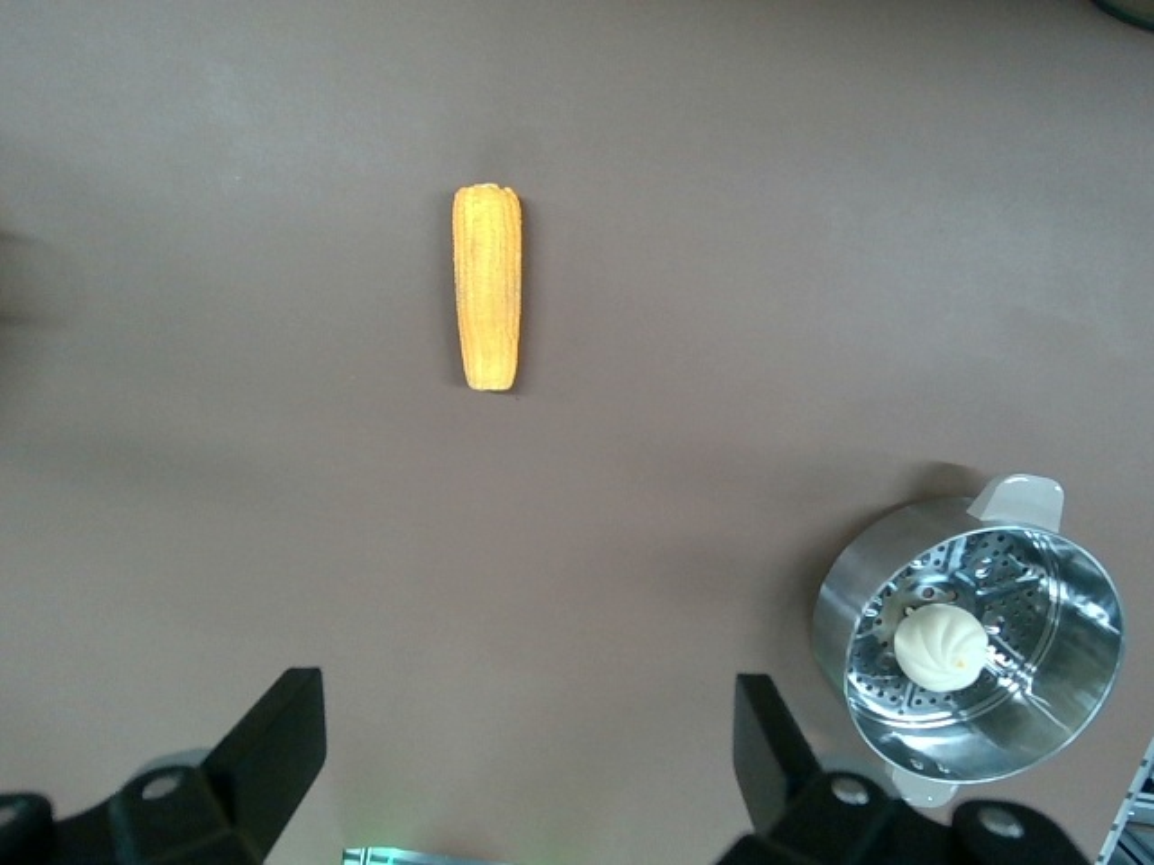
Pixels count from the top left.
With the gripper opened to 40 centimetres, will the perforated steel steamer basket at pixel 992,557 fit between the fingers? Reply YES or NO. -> YES
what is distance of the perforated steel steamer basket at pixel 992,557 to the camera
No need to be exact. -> The perforated steel steamer basket at pixel 992,557 has a depth from the camera of 63 centimetres.
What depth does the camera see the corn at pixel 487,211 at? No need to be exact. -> In this image, the depth of the corn at pixel 487,211 is roughly 50 centimetres.
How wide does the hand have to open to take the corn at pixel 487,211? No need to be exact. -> The width of the corn at pixel 487,211 is 5 centimetres.
